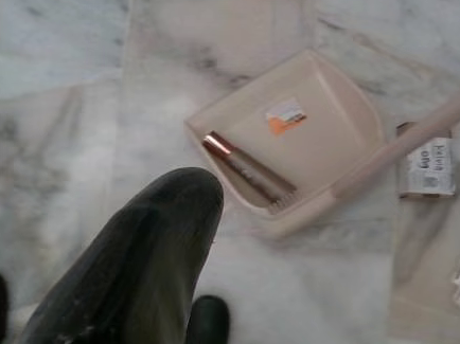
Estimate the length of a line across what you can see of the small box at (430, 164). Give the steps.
True size ≈ 9.2 cm
Endpoints: (401, 164), (453, 164)
Size in the image = 453 − 401 = 52 px
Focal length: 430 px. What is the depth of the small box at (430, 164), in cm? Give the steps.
Depth = focal length × true size ÷ size in the image = 430 × 9.2 ÷ 52 = 76.1 cm
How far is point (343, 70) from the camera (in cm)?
78.5
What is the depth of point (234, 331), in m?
0.677
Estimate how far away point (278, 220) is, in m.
0.652
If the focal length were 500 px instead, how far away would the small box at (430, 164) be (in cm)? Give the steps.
Depth = focal length × true size ÷ size in the image = 500 × 9.2 ÷ 52 = 88.5 cm
